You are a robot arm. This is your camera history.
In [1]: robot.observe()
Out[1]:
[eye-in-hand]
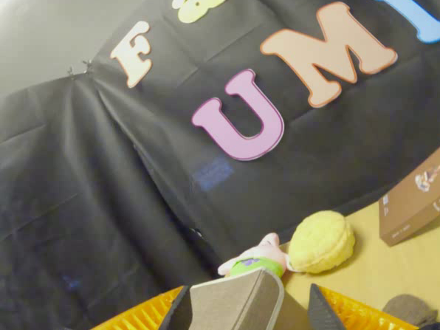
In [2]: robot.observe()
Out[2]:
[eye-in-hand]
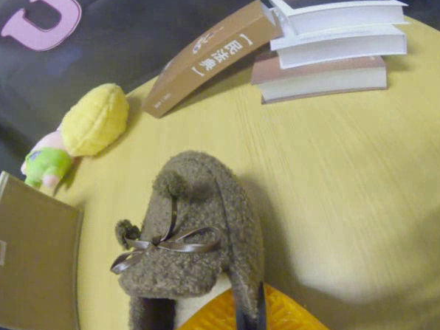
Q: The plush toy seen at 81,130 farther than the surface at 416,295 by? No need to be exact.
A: 290 millimetres
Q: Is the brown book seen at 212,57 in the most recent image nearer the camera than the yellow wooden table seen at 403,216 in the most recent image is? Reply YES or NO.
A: NO
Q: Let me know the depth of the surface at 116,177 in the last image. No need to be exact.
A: 398 millimetres
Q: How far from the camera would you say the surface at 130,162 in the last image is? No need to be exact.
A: 399 millimetres
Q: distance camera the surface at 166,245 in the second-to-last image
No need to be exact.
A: 874 millimetres
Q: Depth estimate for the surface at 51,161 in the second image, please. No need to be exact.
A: 456 millimetres
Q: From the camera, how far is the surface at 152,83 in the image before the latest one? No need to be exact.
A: 962 millimetres
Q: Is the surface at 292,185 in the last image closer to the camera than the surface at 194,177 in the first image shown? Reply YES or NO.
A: YES
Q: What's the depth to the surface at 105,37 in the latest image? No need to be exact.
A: 545 millimetres
